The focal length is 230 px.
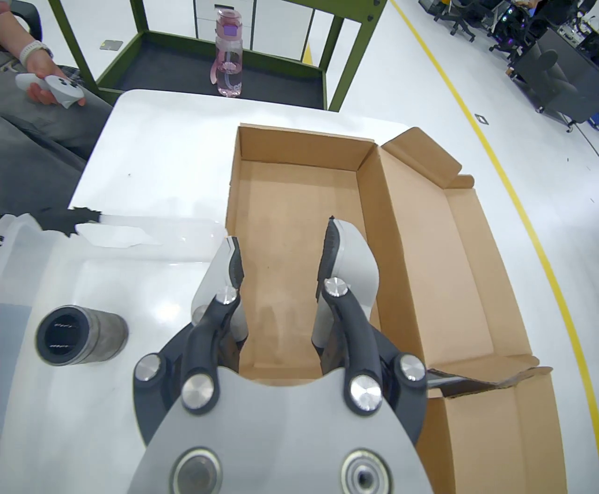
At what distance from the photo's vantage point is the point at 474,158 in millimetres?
1503

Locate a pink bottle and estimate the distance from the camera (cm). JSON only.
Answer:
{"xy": [227, 55], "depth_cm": 61.6}

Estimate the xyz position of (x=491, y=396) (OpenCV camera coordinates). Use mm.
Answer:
(253, 200, 257)

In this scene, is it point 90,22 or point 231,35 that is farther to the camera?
point 90,22

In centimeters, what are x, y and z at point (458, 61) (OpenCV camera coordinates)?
(183.4, -194.6, 225.6)

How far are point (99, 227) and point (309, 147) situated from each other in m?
0.29

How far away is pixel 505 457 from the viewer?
238 millimetres

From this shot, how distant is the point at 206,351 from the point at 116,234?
22.5 cm

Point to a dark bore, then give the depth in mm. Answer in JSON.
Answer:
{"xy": [82, 334], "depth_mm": 187}

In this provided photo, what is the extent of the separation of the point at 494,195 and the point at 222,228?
6.031ft

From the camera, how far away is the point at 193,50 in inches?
29.59

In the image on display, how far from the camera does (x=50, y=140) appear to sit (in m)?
0.44

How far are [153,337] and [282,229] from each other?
20.9 centimetres

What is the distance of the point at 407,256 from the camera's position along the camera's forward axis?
0.27 metres

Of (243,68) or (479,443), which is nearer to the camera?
(479,443)

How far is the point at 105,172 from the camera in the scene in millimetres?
331

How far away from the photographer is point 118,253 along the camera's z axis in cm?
27.6

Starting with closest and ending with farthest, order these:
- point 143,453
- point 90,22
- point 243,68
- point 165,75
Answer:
point 143,453 → point 165,75 → point 243,68 → point 90,22

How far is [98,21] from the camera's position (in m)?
1.45

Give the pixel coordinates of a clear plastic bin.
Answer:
[141,233]
